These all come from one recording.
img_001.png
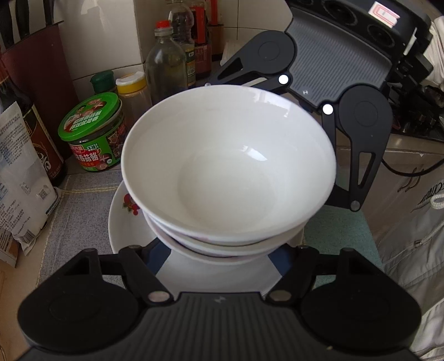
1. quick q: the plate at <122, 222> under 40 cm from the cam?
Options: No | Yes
Yes
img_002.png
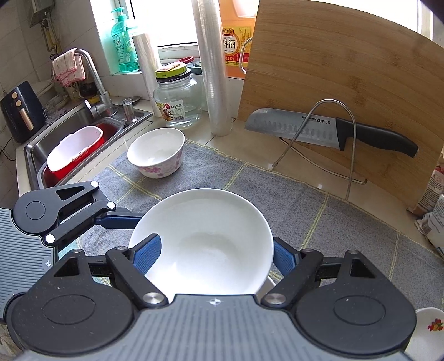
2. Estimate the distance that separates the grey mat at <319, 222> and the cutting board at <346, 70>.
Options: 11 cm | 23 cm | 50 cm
23 cm
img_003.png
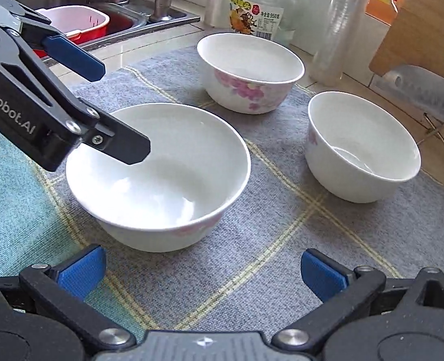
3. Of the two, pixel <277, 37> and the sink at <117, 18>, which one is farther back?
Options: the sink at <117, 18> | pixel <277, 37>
the sink at <117, 18>
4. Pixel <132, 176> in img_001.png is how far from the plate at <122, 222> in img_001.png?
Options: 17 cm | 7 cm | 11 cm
11 cm
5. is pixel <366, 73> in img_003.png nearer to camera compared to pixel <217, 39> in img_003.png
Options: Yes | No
No
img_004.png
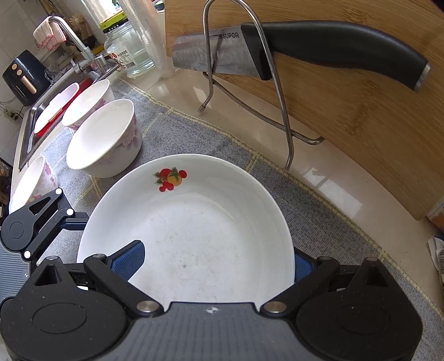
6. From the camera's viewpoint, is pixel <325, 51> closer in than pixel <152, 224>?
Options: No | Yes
Yes
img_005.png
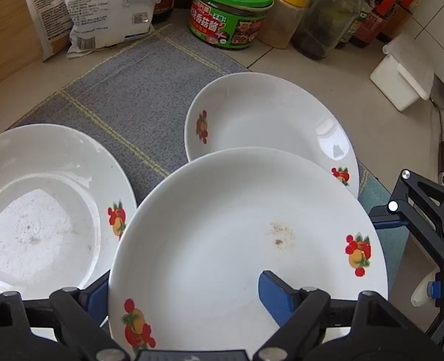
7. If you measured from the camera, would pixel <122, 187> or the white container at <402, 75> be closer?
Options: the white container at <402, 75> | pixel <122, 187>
pixel <122, 187>
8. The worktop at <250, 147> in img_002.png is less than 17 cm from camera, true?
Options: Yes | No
No
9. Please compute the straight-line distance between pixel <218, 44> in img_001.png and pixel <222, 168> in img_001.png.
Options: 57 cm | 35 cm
57 cm
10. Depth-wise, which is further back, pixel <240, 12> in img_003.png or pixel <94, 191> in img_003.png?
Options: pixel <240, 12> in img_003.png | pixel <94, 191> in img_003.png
pixel <240, 12> in img_003.png
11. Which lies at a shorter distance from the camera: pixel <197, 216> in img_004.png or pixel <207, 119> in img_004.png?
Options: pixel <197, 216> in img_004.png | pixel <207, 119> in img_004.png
pixel <197, 216> in img_004.png
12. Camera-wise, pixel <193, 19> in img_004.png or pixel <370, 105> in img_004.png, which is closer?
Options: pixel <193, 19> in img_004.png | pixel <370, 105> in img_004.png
pixel <370, 105> in img_004.png
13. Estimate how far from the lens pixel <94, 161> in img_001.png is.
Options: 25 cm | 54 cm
25 cm
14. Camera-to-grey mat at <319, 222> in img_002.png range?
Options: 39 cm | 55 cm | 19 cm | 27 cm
27 cm
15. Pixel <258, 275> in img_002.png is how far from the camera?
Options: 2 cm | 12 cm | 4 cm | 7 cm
12 cm
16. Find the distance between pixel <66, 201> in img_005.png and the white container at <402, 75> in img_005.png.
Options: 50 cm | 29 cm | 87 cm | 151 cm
50 cm
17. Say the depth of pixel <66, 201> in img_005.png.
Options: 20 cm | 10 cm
20 cm
